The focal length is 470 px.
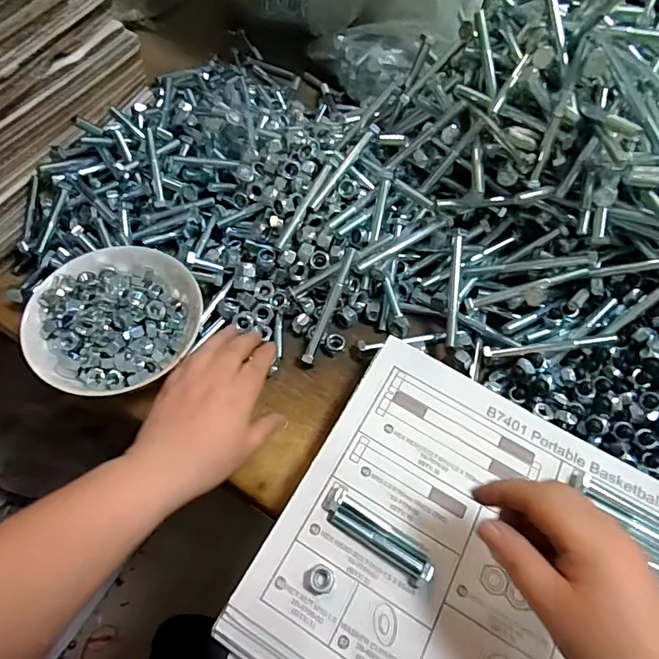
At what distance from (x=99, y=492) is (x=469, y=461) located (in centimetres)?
25.1

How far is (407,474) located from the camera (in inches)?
13.46

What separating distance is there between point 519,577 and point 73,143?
20.70 inches

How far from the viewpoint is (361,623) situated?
294mm

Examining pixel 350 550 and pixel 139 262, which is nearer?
pixel 350 550

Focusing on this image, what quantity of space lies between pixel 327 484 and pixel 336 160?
0.294 m

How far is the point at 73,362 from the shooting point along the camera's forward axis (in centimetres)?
36.3

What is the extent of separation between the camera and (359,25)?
1.930 feet

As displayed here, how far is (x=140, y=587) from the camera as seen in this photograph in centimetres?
96.3

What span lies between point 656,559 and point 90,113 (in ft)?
2.021

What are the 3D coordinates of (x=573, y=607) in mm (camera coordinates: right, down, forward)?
(111, 127, 217)

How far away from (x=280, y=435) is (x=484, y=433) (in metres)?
0.160

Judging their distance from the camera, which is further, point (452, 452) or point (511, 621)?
point (452, 452)

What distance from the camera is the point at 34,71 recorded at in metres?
0.413

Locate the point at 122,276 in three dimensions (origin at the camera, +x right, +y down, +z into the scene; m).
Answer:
(-0.177, -0.045, 0.405)

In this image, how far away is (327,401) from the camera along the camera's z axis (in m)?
0.406

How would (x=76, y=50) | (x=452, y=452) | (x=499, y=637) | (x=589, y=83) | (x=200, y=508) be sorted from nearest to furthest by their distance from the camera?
(x=499, y=637) < (x=452, y=452) < (x=589, y=83) < (x=76, y=50) < (x=200, y=508)

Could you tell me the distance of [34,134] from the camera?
436mm

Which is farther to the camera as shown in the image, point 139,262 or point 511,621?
point 139,262

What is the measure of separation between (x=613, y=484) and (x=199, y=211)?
422 millimetres

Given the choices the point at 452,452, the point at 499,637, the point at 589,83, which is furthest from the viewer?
the point at 589,83

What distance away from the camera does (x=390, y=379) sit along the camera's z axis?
0.375 meters

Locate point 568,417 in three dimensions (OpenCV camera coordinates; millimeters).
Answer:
(191, 70, 378)
